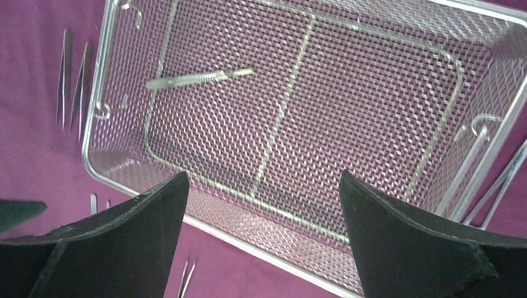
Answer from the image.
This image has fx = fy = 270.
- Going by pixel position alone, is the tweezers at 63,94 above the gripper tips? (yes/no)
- yes
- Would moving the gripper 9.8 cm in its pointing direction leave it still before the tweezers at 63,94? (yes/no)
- yes
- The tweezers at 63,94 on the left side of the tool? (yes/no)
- yes
